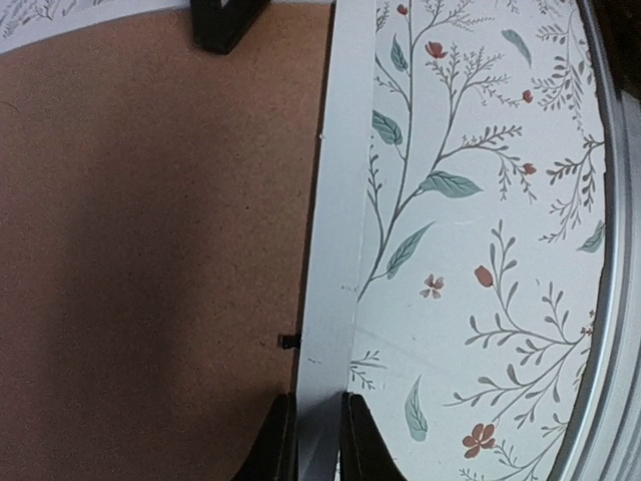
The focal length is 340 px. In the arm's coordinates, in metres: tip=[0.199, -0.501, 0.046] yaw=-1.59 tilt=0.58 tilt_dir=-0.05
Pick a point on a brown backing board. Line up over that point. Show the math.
Brown backing board: pixel (156, 165)
Going straight down, the gripper lands at: (318, 402)
Error right in the image ≈ -0.059 m
Error up in the image ≈ 0.079 m
Image right, in the arm's axes = (cos(yaw), sin(yaw)) = (cos(-1.59), sin(-1.59)) = (-0.019, -1.000)
Image up, in the arm's axes = (-sin(yaw), cos(yaw)) = (1.000, -0.019)
Move = error right · image right + error up · image up = -0.059 · (-0.019, -1.000) + 0.079 · (1.000, -0.019) = (0.080, 0.057) m
Goal = tip + move = (0.199, -0.501) + (0.080, 0.057) = (0.279, -0.444) m
Length of the move = √(0.080² + 0.057²) = 0.098 m
Lined up already (within 0.02 m)? 0.098 ≥ 0.02, so no
